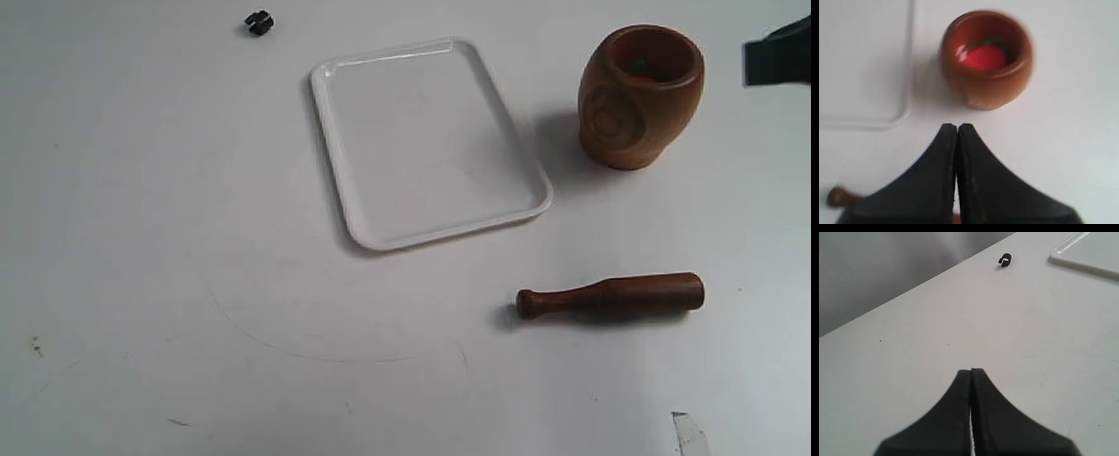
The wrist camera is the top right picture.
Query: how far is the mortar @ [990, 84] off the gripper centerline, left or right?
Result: 36 millimeters right.
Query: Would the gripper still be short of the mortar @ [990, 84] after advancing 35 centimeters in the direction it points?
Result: No.
